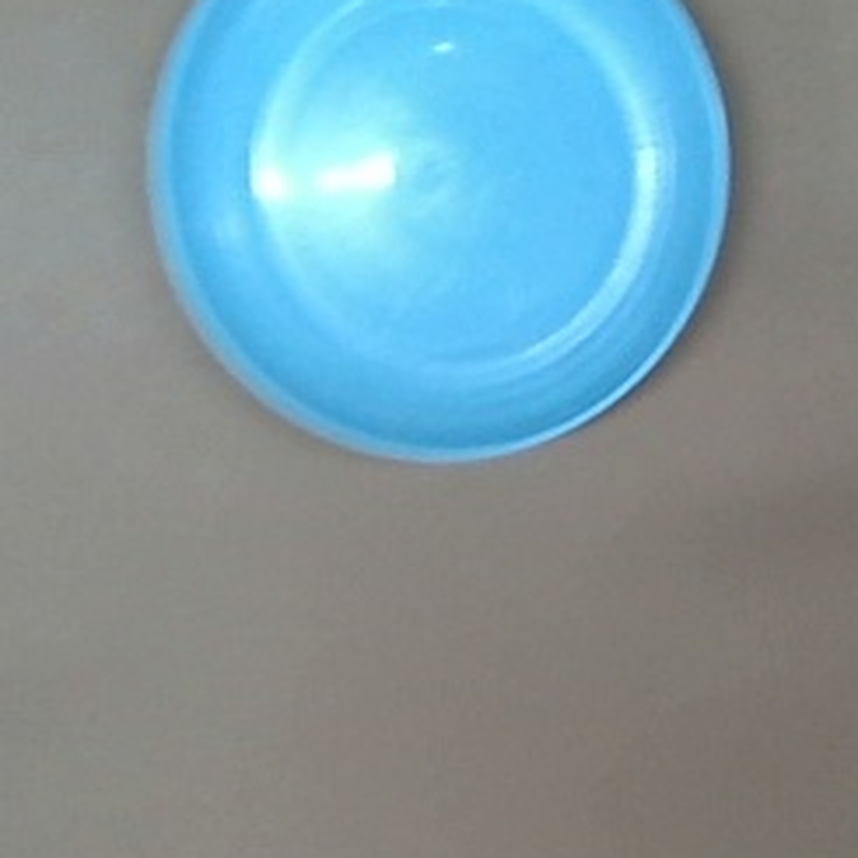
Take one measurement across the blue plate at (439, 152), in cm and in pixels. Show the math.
True span: about 20.0 cm
Edge pixels: (152, 166), (726, 166)
Span in pixels = 726 - 152 = 574 px
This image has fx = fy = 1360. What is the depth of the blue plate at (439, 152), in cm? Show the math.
Depth = focal length * true span / span in pixels = 1360 * 20.0 / 574 = 47.4 cm
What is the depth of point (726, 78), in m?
0.49
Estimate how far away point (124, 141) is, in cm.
49.2
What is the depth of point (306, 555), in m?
0.53
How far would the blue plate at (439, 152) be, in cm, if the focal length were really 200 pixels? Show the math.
Depth = focal length * true span / span in pixels = 200 * 20.0 / 574 = 7.0 cm
